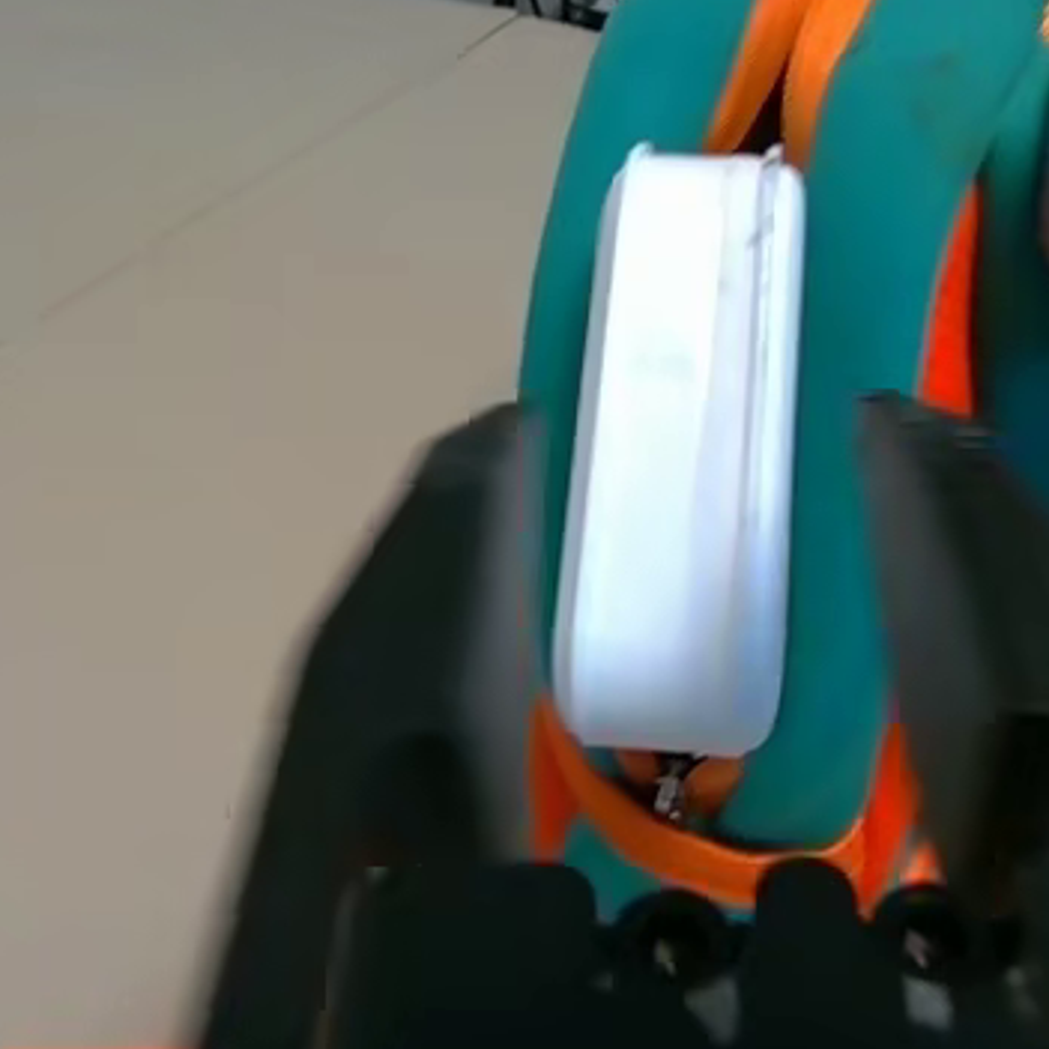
Question: Should a person facing the camera turn left to look at the backpack at x=972, y=267?
Answer: yes

Question: Stitching this image onto the right end of a panorama, would the pencil case at x=682, y=452 sit nearer the stitch line than the far edge?
Answer: no

